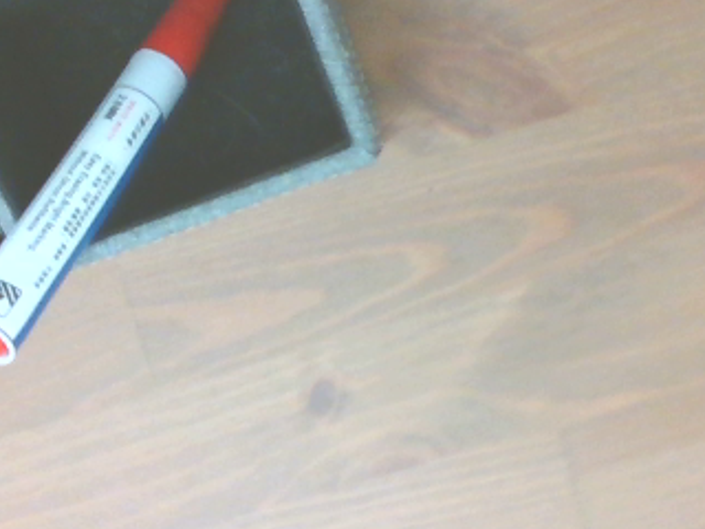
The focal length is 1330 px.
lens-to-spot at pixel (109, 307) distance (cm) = 40.8
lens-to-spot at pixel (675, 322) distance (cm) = 40.1
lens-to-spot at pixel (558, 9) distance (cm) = 38.9
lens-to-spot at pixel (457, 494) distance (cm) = 41.2
